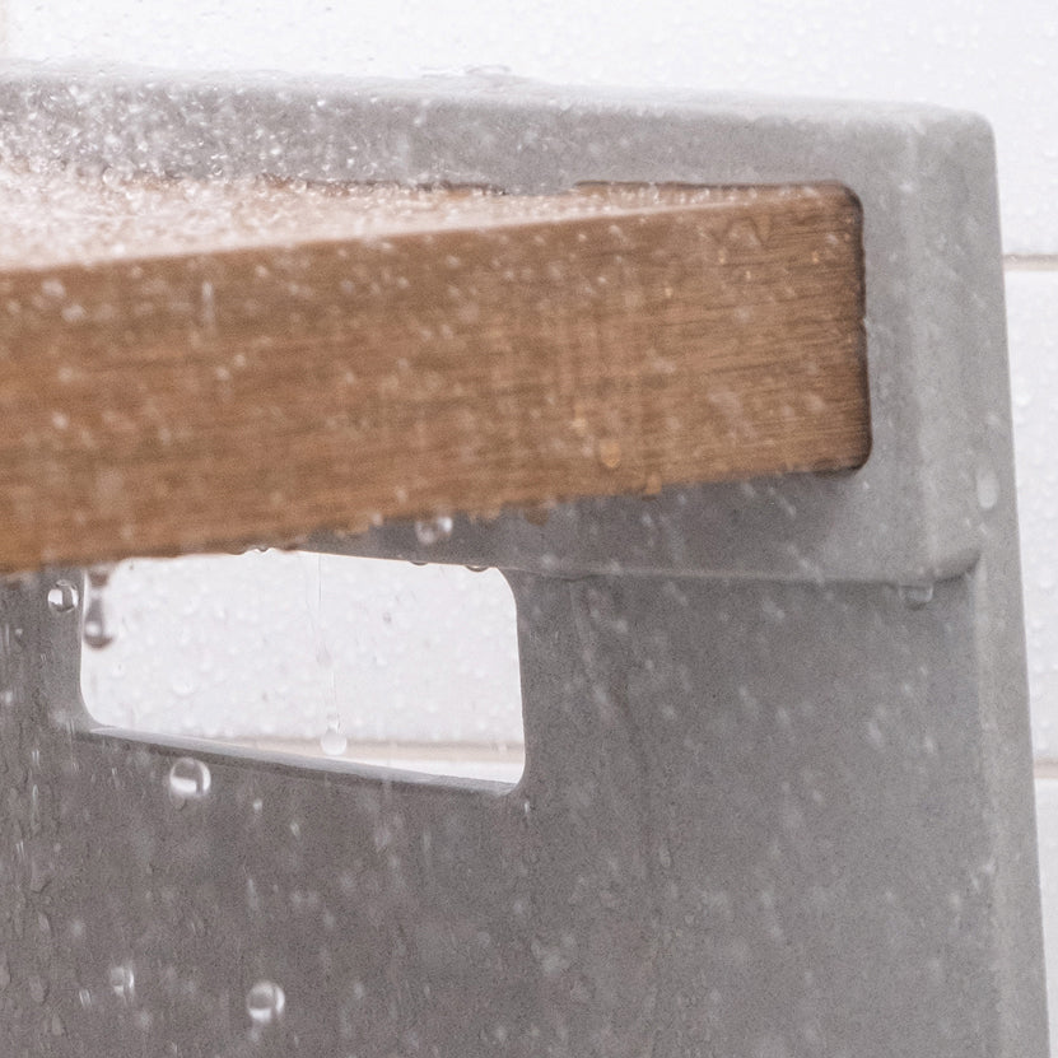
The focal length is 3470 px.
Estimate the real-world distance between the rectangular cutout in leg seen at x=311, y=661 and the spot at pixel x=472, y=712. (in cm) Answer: Looks like 3.8 centimeters.
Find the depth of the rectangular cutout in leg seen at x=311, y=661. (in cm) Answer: Roughly 75.6 centimeters.
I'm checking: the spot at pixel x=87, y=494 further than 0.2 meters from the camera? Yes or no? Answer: Yes
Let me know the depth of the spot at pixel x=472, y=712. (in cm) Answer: The camera is 74.7 centimeters from the spot at pixel x=472, y=712.
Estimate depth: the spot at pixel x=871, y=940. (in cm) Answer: Somewhere near 44.1 centimeters.
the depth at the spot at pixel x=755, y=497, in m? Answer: Its depth is about 0.433 meters.
